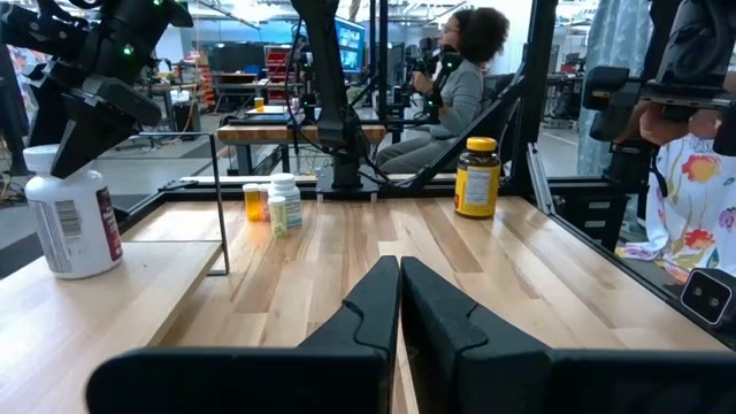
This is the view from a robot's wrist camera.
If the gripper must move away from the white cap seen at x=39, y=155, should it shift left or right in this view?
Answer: Right
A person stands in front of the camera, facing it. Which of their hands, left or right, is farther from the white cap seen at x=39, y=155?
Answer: Left
